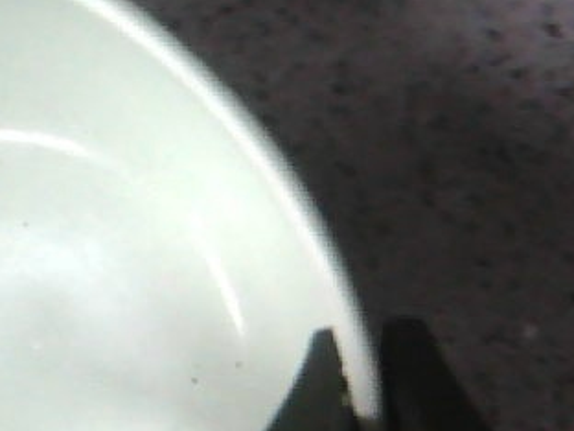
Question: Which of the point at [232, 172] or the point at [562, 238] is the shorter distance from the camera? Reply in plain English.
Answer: Closer: the point at [232, 172]

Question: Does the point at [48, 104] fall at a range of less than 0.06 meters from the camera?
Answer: no

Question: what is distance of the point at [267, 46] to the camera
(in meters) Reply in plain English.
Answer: That's 0.182 meters.

